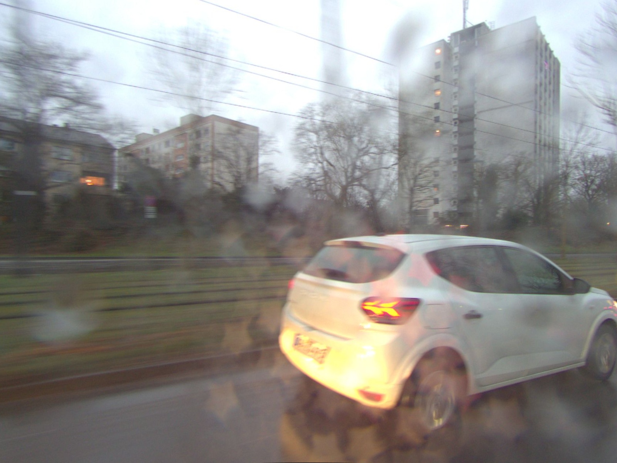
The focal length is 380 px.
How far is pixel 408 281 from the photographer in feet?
9.87

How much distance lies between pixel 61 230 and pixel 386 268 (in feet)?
84.2

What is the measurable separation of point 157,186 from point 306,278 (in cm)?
2804

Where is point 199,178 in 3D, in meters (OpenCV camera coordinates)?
(-8.32, -3.92, 29.24)

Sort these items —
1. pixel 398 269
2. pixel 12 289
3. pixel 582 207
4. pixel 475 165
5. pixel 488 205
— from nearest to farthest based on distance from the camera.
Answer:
pixel 398 269 → pixel 12 289 → pixel 475 165 → pixel 488 205 → pixel 582 207

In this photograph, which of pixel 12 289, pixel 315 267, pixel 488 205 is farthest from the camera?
pixel 488 205

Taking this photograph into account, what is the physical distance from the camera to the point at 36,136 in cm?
2389

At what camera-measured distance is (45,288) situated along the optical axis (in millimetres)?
9077

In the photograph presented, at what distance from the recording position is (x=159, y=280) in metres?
10.6

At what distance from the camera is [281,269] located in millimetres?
2659

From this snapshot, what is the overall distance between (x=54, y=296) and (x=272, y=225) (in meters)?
22.6

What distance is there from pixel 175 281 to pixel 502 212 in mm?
45347

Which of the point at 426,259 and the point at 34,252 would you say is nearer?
the point at 426,259

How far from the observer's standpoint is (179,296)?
8.13m

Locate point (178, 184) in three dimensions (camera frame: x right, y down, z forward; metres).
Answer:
(-9.07, -3.18, 26.71)

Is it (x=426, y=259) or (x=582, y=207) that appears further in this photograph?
(x=582, y=207)

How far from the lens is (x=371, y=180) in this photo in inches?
1363

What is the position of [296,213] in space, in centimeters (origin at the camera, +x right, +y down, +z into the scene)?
(-95, -145, 3156)

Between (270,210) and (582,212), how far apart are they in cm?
4882

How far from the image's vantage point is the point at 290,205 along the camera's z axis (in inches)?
1308

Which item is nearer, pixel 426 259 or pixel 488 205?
pixel 426 259

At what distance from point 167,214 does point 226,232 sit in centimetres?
435

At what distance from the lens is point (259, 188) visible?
33293 millimetres
